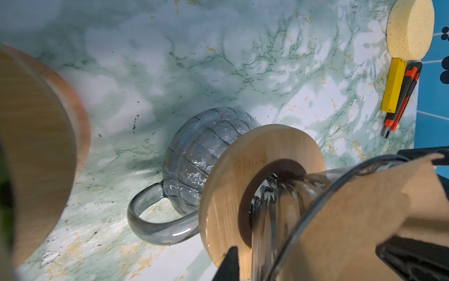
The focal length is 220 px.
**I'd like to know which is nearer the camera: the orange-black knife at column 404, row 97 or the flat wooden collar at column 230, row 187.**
flat wooden collar

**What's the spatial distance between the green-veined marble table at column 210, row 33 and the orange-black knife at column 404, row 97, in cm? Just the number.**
38.8

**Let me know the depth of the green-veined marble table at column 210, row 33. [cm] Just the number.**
21.1

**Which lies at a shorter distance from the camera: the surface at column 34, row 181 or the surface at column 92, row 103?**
surface at column 34, row 181

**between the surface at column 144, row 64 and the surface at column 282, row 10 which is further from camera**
surface at column 282, row 10

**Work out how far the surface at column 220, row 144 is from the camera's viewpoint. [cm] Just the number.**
17.8

